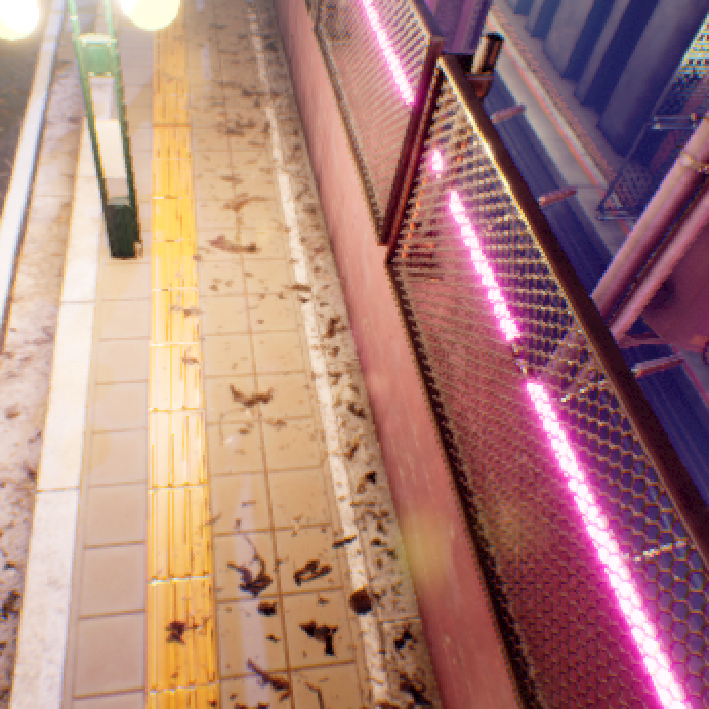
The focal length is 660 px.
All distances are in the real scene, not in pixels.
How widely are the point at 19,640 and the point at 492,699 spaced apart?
2170mm

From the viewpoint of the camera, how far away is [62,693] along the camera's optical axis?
120 inches

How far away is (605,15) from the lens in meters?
17.7

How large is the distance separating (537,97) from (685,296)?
50.0 ft

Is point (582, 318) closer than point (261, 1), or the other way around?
point (582, 318)

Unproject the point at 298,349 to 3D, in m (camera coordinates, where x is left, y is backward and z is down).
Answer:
(0.40, -4.42, -0.05)

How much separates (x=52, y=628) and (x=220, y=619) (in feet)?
2.66

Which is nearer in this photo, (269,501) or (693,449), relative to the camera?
(269,501)

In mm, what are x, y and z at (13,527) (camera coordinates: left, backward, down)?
(1926, -3604, 960)

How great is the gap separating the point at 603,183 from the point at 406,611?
15.3 metres

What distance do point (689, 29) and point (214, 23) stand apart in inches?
486

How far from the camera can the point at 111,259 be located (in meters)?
4.63

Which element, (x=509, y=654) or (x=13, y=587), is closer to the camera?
(x=509, y=654)

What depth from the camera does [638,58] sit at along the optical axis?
1617cm

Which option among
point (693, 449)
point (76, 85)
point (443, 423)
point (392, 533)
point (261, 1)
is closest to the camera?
point (443, 423)

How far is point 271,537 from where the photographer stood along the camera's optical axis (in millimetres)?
3634

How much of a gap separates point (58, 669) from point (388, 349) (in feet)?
7.43

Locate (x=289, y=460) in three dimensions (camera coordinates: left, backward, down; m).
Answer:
(0.40, -3.93, 0.61)

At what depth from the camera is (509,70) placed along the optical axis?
19381 millimetres

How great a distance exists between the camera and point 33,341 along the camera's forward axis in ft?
14.2

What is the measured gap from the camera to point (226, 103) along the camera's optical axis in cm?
601

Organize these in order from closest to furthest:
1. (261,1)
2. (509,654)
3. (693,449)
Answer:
1. (509,654)
2. (261,1)
3. (693,449)

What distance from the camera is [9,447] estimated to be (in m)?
3.87
